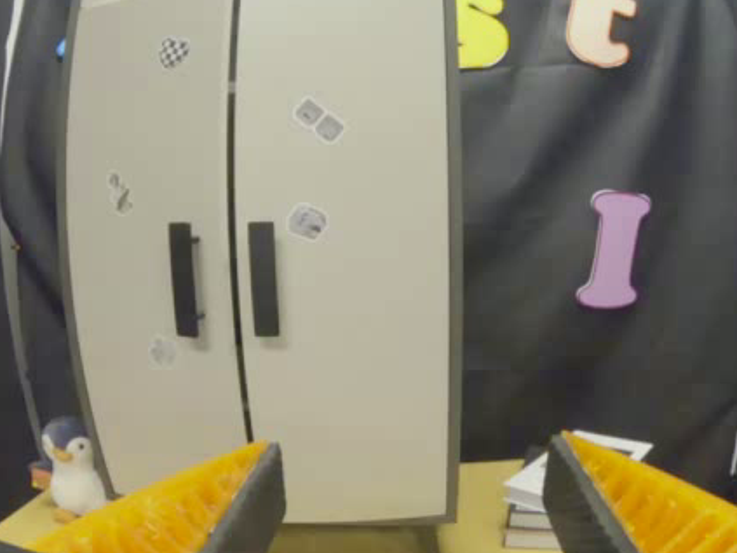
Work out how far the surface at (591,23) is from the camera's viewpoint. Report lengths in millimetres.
I'd say 1104mm.
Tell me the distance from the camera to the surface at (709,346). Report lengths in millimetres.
Its depth is about 1154mm.
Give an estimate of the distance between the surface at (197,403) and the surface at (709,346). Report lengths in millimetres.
1149mm or so.
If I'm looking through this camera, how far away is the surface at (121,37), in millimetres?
It's about 586mm away.
